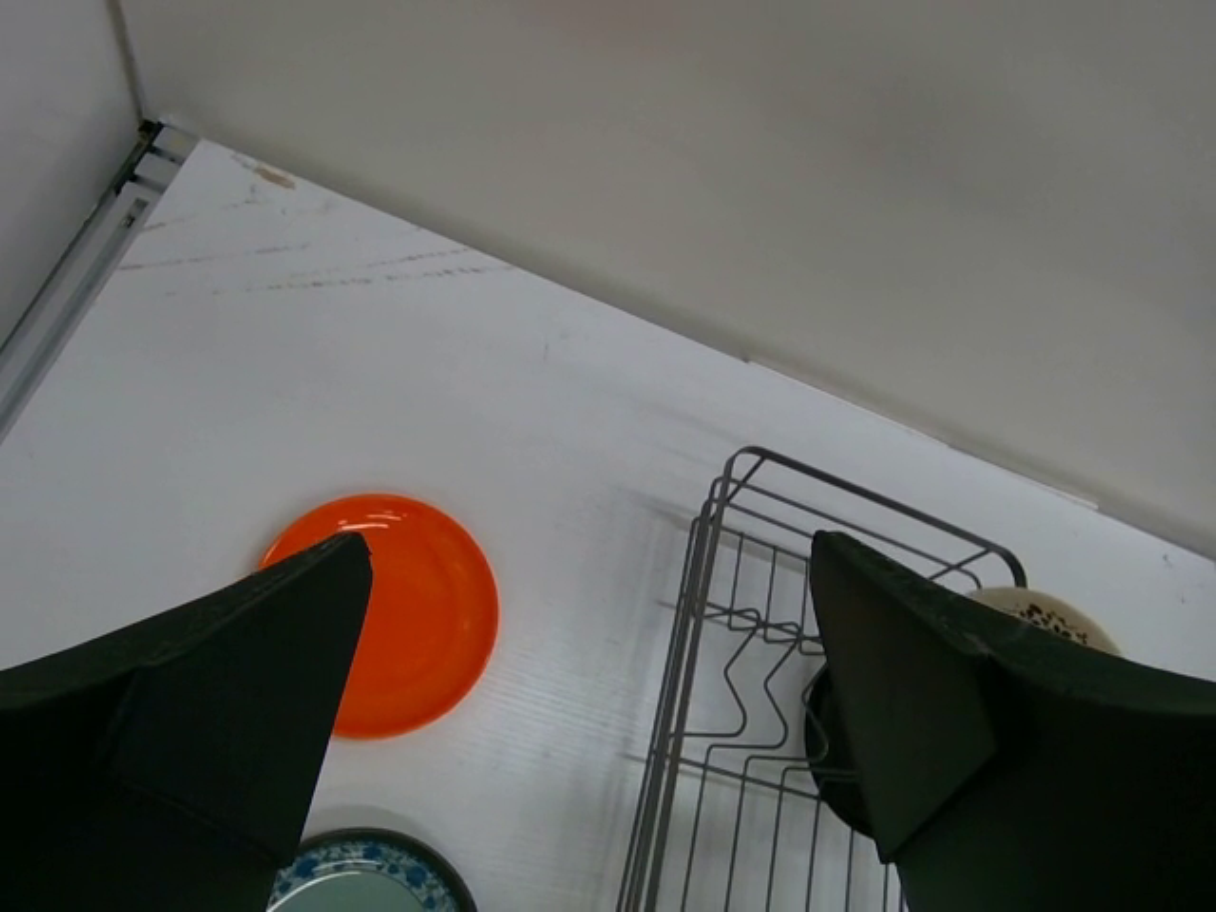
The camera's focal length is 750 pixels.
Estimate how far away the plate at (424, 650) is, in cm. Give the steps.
True size ≈ 15.1 cm
Edge pixels: (345, 499), (441, 716)
Apparent size = √((441 − 345)² + (716 − 499)²) = 237 px
Depth = focal length × true size / apparent size = 750 × 15.1 / 237 = 47.8 cm
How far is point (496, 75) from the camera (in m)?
0.47
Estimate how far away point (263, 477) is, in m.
0.48
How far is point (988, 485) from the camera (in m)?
0.72
